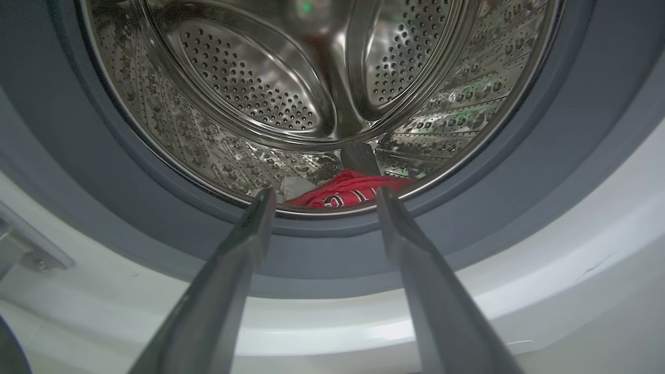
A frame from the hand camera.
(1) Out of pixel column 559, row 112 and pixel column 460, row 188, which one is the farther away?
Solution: pixel column 460, row 188
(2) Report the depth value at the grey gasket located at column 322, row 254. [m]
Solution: 0.233
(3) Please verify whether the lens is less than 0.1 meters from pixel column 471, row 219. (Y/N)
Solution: N
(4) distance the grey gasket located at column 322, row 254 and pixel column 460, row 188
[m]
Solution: 0.143
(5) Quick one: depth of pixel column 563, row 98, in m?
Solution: 0.174
